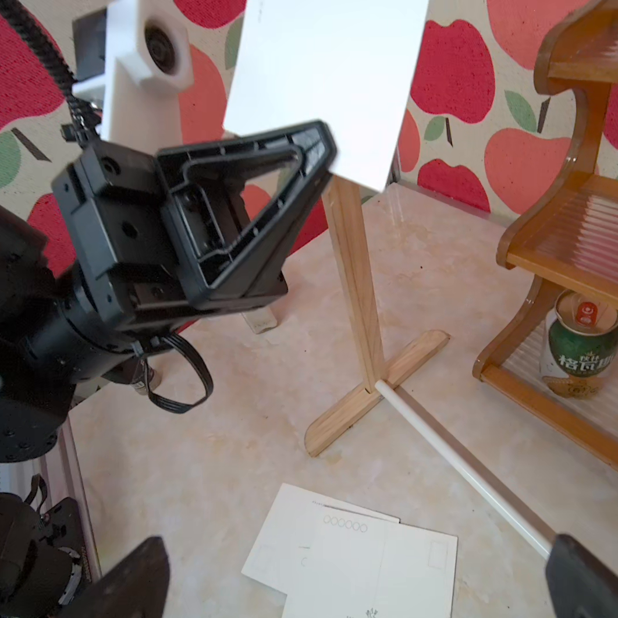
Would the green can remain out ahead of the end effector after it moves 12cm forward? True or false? True
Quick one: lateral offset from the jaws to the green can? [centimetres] 20.4 to the right
